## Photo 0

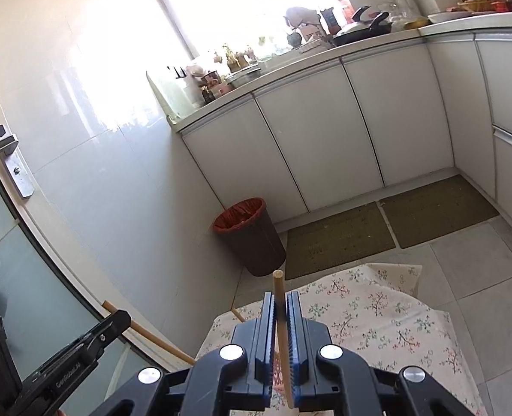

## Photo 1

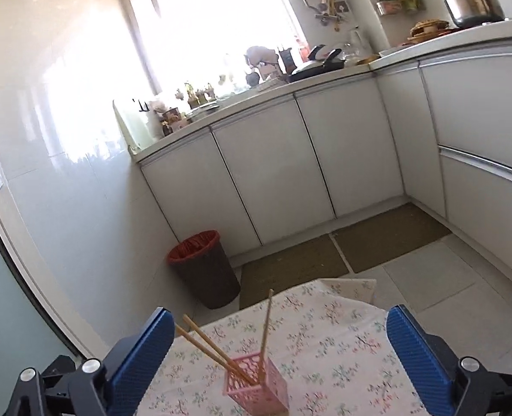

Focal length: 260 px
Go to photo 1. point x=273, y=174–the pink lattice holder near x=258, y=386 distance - 996 millimetres
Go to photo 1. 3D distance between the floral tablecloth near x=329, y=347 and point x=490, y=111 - 703 millimetres
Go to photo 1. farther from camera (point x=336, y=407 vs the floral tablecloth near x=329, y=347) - the floral tablecloth near x=329, y=347
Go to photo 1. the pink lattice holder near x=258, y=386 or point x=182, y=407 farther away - point x=182, y=407
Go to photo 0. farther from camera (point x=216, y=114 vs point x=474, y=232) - point x=216, y=114
